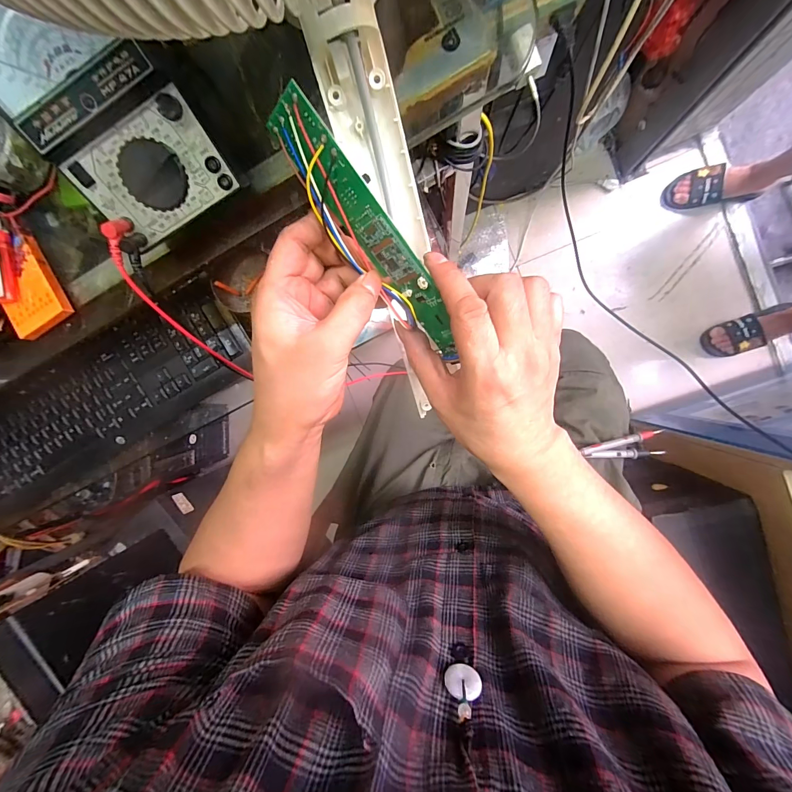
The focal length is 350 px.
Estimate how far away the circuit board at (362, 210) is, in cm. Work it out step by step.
Edges: (274, 105), (454, 363)
Physical size ≈ 20.2 cm
Apparent size = √((454 − 274)² + (363 − 105)²) = 315 px
Distance = focal length × physical size / apparent size = 350 × 20.2 / 315 = 22.4 cm
